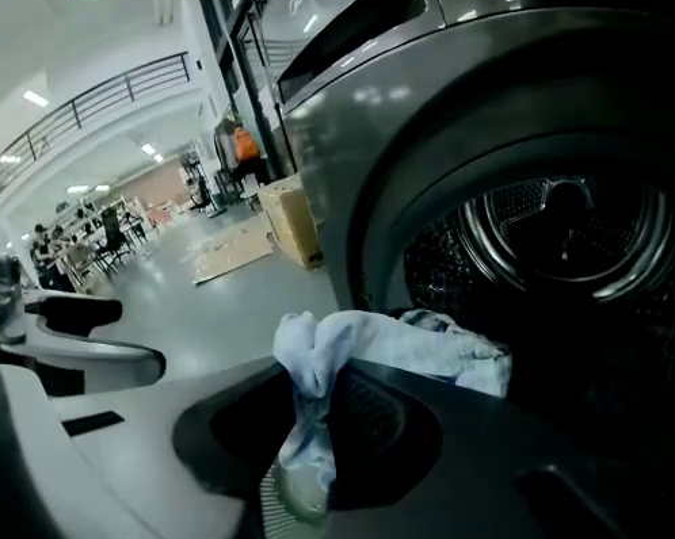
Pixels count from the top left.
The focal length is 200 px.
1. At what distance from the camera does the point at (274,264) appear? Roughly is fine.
132 cm
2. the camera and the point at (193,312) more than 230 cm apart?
No
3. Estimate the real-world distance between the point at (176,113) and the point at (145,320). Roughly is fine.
436 cm
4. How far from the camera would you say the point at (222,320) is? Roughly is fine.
98 cm
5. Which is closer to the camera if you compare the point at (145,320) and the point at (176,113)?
The point at (145,320)
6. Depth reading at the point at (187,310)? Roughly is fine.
109 cm
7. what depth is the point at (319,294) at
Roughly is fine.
100 cm
